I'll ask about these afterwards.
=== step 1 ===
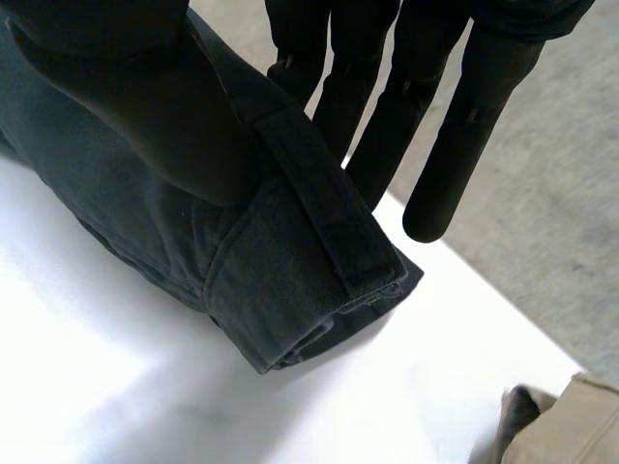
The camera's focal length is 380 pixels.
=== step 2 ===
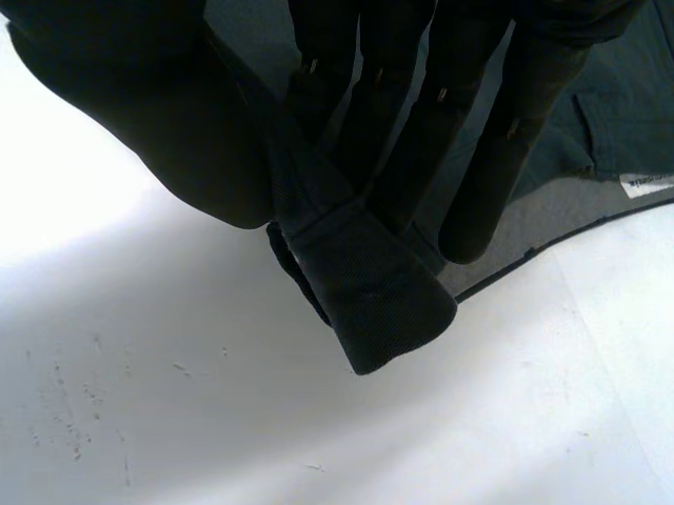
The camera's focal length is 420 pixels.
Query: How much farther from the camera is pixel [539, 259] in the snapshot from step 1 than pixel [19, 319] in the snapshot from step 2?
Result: 16.6 inches
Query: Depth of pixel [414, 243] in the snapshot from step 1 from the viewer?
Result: 23.2 inches
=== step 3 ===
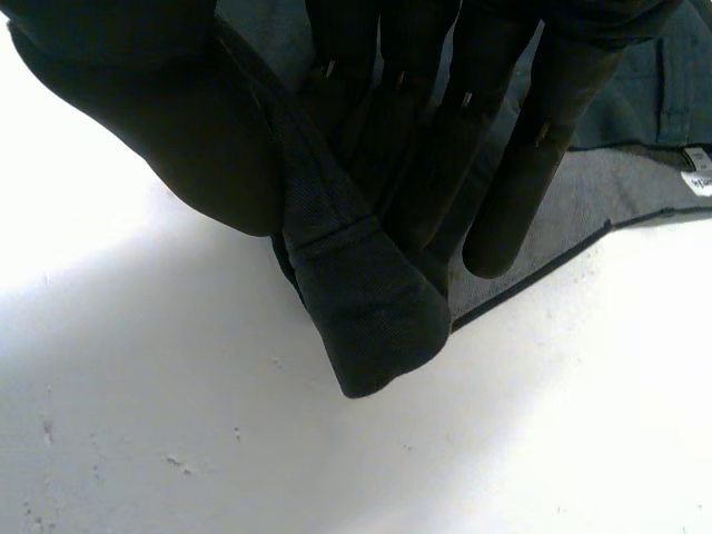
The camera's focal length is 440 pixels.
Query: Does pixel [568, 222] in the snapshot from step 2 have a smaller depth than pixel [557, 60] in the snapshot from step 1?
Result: yes
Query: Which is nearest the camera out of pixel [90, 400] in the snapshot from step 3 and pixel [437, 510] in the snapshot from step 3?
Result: pixel [90, 400] in the snapshot from step 3
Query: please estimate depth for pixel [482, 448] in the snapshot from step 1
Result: 13.1 inches
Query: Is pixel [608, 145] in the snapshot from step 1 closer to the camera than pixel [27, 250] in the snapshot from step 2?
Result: no
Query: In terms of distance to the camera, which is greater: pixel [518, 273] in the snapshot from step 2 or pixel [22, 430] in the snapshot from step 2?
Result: pixel [518, 273] in the snapshot from step 2
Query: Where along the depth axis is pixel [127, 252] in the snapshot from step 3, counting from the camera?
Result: 5.1 inches
